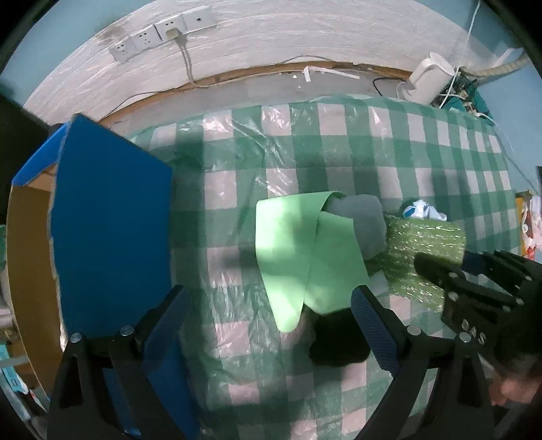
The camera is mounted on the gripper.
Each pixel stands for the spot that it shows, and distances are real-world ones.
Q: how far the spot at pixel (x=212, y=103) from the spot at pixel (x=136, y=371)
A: Measured in 3D, the distance from the spot at pixel (x=212, y=103) to the spot at pixel (x=136, y=371) is 75.4 cm.
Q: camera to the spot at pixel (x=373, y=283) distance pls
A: Relative to the camera, the spot at pixel (x=373, y=283) sits at a depth of 16.0 cm.
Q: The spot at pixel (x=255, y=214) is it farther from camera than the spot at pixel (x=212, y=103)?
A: No
